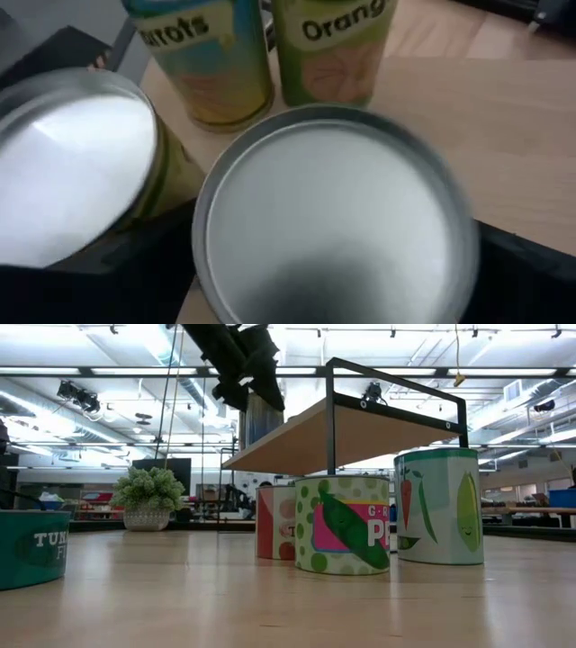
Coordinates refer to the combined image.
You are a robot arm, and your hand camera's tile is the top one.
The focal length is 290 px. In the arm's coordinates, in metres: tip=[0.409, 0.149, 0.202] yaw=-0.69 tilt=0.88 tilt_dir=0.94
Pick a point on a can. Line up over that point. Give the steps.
Can: pixel (333, 216)
Spot straight below the gripper: (316, 215)
Gap right in the picture ~ 0.003 m
Gap up in the picture ~ -0.010 m
Picture right, in the arm's axes = (cos(yaw), sin(yaw)) = (cos(-0.69), sin(-0.69)) = (0.771, -0.637)
Picture up, in the arm's axes = (-sin(yaw), cos(yaw)) = (0.637, 0.771)
Move = gap right * picture right + gap up * picture up = 0.003 * (0.771, -0.637) + (-0.010) * (0.637, 0.771) = (-0.004, -0.010) m
Goal = tip + move = (0.409, 0.149) + (-0.004, -0.010) = (0.405, 0.139) m
Length of the move = sqrt((-0.004)**2 + (-0.010)**2) = 0.011 m
Lined up before the move (within 0.02 m)? 0.011 < 0.02, so yes
